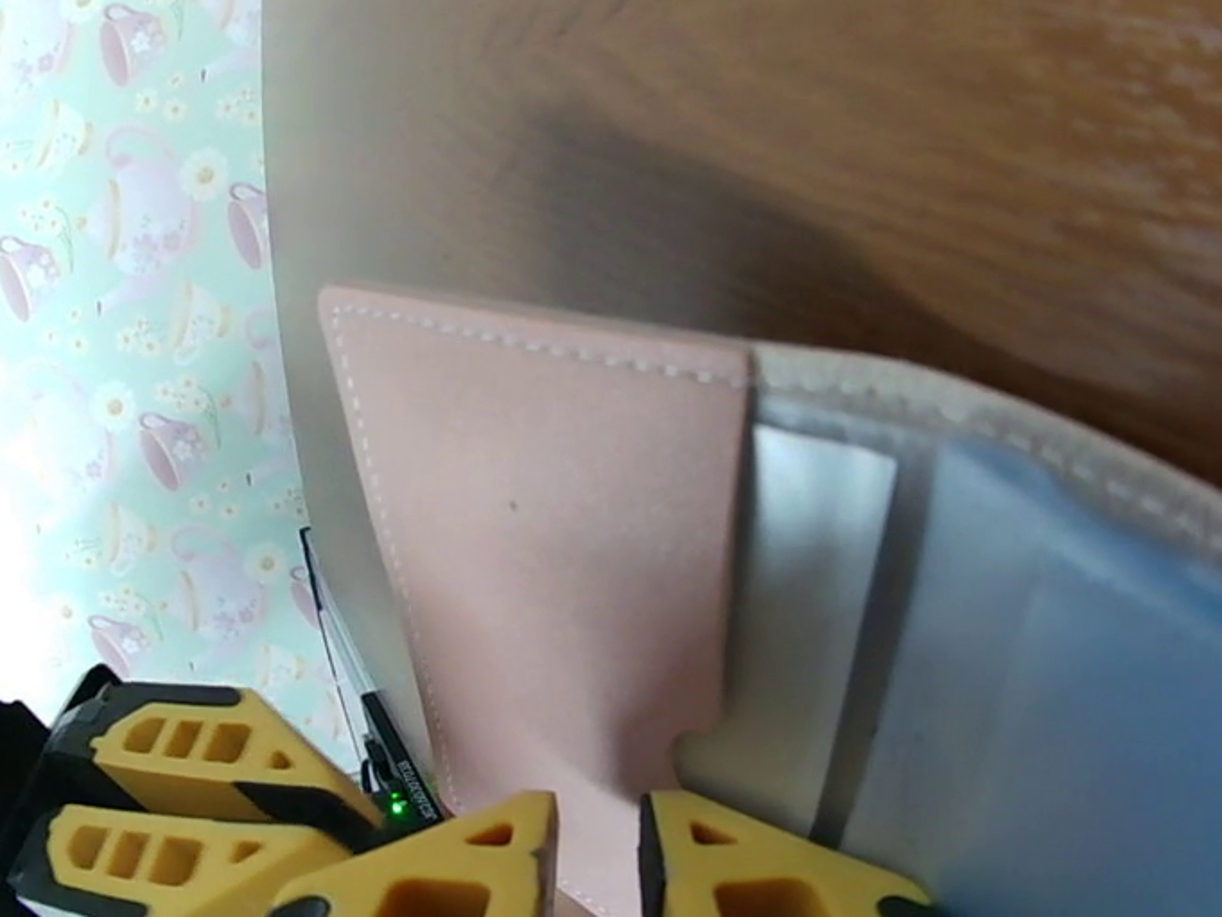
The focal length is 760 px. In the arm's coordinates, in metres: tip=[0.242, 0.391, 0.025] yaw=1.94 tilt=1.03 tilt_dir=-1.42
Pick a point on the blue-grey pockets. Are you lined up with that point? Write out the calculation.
Blue-grey pockets: pixel (1036, 691)
Spot straight below the gripper: (658, 792)
Offset right in the picture ≈ 0.042 m
Offset up in the picture ≈ 0.037 m
Picture right, in the arm's axes = (cos(yaw), sin(yaw)) = (cos(1.94), sin(1.94)) = (-0.361, 0.933)
Picture up, in the arm's axes = (-sin(yaw), cos(yaw)) = (-0.933, -0.361)
Move = offset right × picture right + offset up × picture up = 0.042 × (-0.361, 0.933) + 0.037 × (-0.933, -0.361) = (-0.050, 0.026) m
New position = tip + move = (0.242, 0.391) + (-0.050, 0.026) = (0.192, 0.417) m
Length of the move = √((-0.050)² + 0.026²) = 0.056 m
Lined up (within 0.02 m)? 0.056 ≥ 0.02, so no
